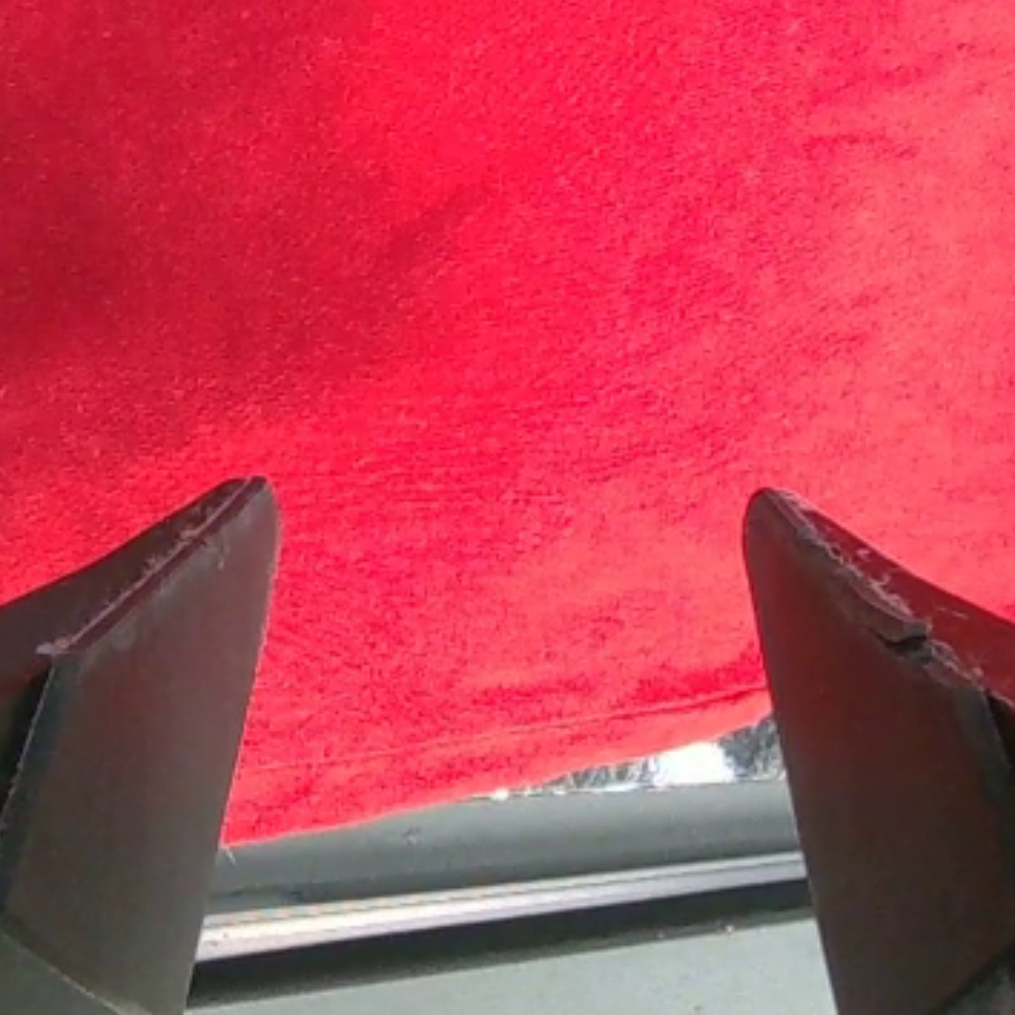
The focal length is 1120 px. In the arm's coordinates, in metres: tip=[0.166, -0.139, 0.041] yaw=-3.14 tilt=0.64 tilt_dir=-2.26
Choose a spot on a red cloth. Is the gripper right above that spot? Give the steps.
Red cloth: at (529, 121)
Going straight down, the gripper lands at: (417, 423)
Gap right in the image ≈ 0.018 m
Gap up in the image ≈ 0.047 m
Image right, in the arm's axes = (cos(yaw), sin(yaw)) = (cos(-3.14), sin(-3.14)) = (-1.000, -0.002)
Image up, in the arm's axes = (-sin(yaw), cos(yaw)) = (0.002, -1.000)
Move = gap right * image right + gap up * image up = 0.018 * (-1.000, -0.002) + 0.047 * (0.002, -1.000) = (-0.018, -0.047) m
Target = tip + move = (0.166, -0.139) + (-0.018, -0.047) = (0.148, -0.186) m
Length of the move = sqrt((-0.018)^2 + (-0.047)^2) = 0.050 m
Lined up (within 0.02 m)? 0.050 >= 0.02, so no
